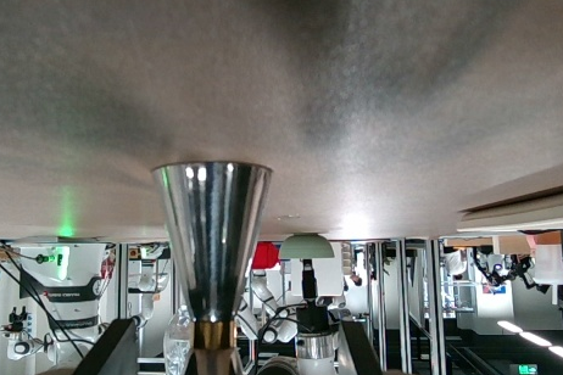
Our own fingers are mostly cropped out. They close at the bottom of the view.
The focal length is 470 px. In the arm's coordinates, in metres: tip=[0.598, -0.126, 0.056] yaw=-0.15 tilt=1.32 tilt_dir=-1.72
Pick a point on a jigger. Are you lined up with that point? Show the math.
Jigger: pixel (210, 235)
Where the gripper would land, going straight down: (231, 207)
Offset right in the picture: about -0.004 m
Offset up in the picture: about 0.028 m (as if seen from straight overhead; perspective puts the point's pixel below the landing spot)
Picture right, in the arm's axes = (cos(yaw), sin(yaw)) = (cos(-0.15), sin(-0.15)) = (0.989, -0.149)
Picture up, in the arm's axes = (-sin(yaw), cos(yaw)) = (0.149, 0.989)
Move = offset right * picture right + offset up * picture up = -0.004 * (0.989, -0.149) + 0.028 * (0.149, 0.989) = (0.000, 0.028) m
New position = tip + move = (0.598, -0.126) + (0.000, 0.028) = (0.598, -0.098) m
Distance to move = sqrt(0.000^2 + 0.028^2) = 0.028 m
Lined up (within 0.02 m)? 0.028 >= 0.02, so no
